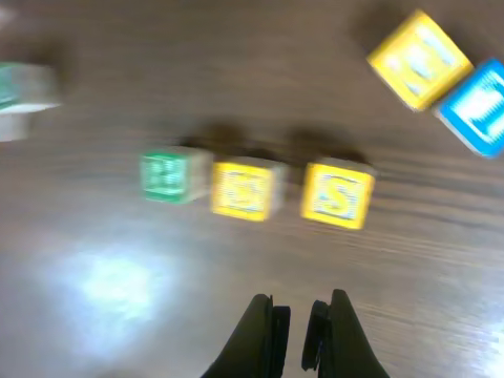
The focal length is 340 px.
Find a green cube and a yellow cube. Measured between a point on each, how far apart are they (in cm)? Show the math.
Green cube: at (176, 166), depth ~ 20.6 cm
Yellow cube: at (419, 62), depth ~ 15.5 cm
Gap in the image plane ~ 13.3 cm
Depth gap = 20.6 - 15.5 = 5.1 cm
Distance = sqrt(gap in the image plane**2 + depth gap**2) = sqrt(13.3**2 + 5.1**2) = 14.2 cm
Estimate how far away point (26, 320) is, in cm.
33.1
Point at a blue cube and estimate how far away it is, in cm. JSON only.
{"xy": [491, 109], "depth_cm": 14.9}
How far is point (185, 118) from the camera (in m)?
0.231
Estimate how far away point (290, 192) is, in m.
0.219
